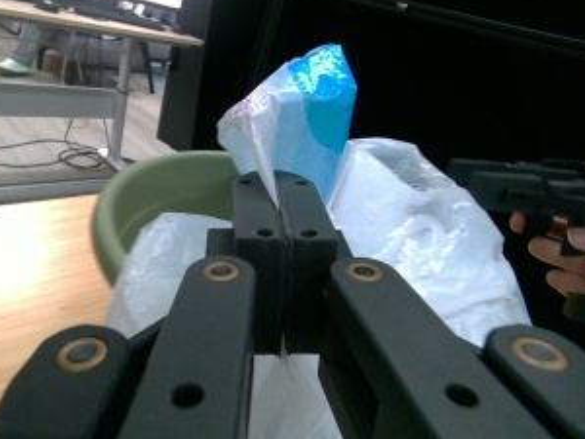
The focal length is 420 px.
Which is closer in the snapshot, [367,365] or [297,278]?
[367,365]

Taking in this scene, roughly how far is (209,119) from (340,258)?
1913mm

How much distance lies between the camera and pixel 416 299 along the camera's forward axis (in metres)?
0.071

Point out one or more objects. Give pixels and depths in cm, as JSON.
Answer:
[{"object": "basin", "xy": [153, 194], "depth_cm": 25.0}]

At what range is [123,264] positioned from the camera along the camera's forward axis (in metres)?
0.147

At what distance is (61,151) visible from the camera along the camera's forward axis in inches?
81.69

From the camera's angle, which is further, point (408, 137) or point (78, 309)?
point (408, 137)

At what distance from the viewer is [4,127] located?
2.113 meters

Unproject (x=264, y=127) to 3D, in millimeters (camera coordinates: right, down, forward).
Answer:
(-9, -28, 128)

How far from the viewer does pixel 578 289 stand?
0.323 m

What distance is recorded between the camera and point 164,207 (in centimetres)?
26.5

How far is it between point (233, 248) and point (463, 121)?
1239mm

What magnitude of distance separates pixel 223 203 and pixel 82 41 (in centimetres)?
281.5

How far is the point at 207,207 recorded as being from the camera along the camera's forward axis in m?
0.295

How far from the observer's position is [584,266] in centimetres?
31.2

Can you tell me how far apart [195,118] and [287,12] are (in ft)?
2.063

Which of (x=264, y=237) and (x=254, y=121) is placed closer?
(x=264, y=237)

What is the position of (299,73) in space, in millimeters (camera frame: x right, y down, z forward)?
(2, -49, 144)
